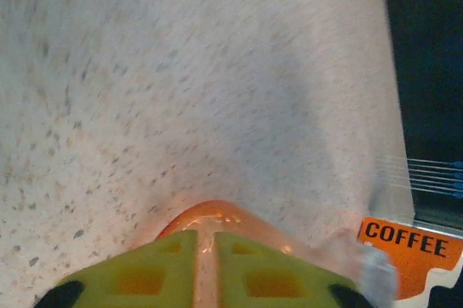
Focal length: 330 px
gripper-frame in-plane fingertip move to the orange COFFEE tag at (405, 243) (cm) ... 24.7 right; 23.9 down
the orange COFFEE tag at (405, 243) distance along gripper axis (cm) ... 23.3
